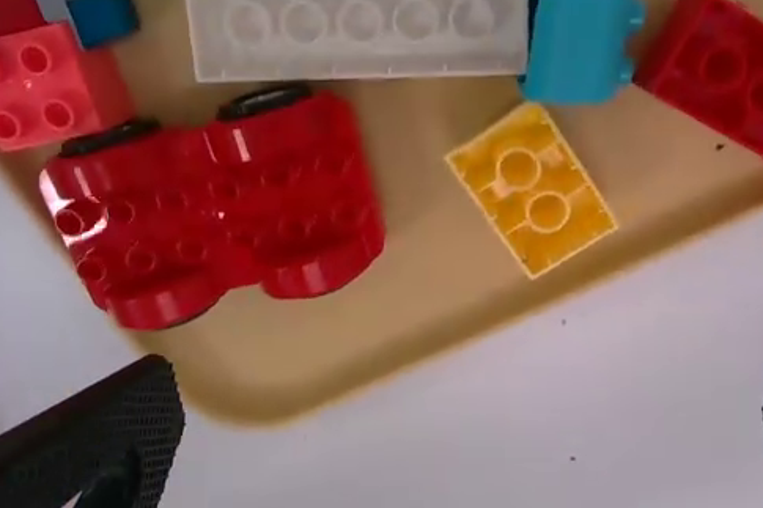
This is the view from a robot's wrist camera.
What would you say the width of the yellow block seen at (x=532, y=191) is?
I'd estimate 1.3 inches.
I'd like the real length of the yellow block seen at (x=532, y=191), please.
Around 1.9 inches long.
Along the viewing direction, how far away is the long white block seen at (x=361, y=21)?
Somewhere near 7.0 inches.
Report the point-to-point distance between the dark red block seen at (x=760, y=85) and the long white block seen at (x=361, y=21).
I get 4.6 inches.
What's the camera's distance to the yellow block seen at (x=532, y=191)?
7.3 inches or so.
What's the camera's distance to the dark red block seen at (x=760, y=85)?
The depth is 7.0 inches.
